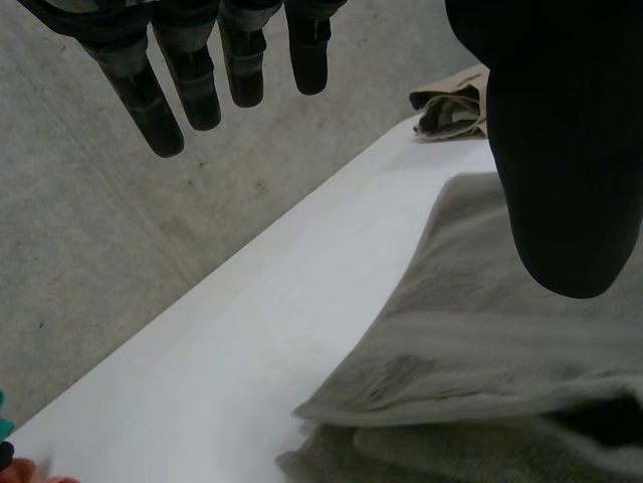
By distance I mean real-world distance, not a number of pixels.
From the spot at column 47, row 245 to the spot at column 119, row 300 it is 13.1 cm.
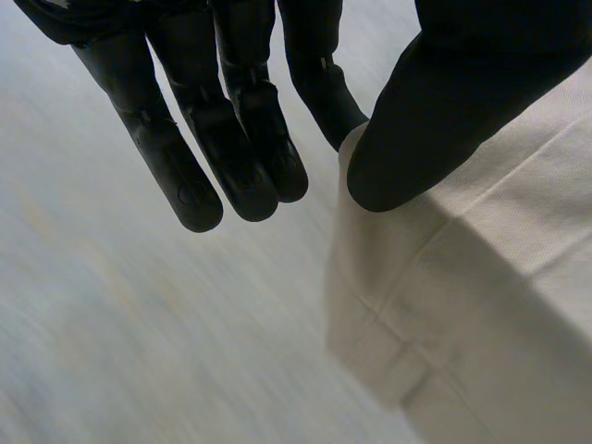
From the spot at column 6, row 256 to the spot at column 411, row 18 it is 79.3 cm.
